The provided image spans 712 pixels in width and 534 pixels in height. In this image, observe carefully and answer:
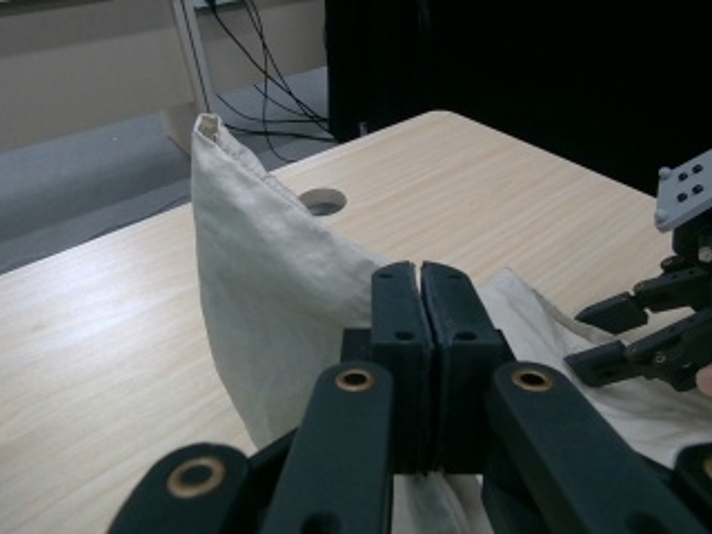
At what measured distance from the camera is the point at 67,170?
1.979 meters

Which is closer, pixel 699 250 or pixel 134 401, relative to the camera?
pixel 699 250

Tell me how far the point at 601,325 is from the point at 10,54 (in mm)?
1534

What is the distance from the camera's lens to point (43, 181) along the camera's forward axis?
1.912 metres

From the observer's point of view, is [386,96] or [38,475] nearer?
[38,475]

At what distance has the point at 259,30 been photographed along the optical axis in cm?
155.4

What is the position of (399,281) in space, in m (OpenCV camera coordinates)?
(0.009, 0.003, 0.100)

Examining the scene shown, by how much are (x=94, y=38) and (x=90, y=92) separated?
5.85 inches

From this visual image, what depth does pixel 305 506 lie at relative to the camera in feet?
0.159

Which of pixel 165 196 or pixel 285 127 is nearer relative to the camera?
pixel 165 196

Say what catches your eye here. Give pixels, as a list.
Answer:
- cloth [261, 290]

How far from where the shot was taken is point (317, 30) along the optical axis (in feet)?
5.507

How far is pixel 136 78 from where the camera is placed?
4.834 ft

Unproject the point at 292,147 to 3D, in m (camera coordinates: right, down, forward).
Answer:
(-0.257, -0.489, 1.996)

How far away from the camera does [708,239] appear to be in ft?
0.671

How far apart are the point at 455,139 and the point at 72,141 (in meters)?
2.144

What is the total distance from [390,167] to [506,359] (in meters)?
0.458

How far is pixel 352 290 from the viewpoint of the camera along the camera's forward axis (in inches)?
4.63
